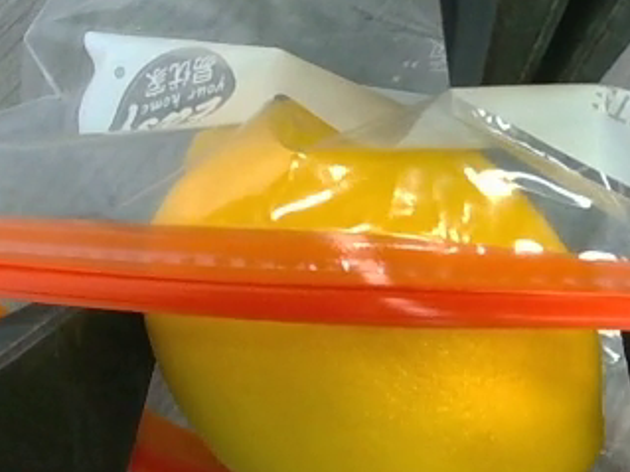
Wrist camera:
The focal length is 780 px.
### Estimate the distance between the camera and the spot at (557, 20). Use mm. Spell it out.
one hundred seven millimetres

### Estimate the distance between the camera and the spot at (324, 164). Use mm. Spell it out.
one hundred four millimetres

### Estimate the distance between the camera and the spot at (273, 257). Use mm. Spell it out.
ninety-two millimetres

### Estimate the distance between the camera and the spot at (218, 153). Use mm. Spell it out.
one hundred thirteen millimetres

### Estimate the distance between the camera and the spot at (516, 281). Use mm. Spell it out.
eighty-nine millimetres

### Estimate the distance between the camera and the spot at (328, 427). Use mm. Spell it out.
one hundred six millimetres

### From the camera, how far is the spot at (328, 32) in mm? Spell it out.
one hundred ninety-four millimetres

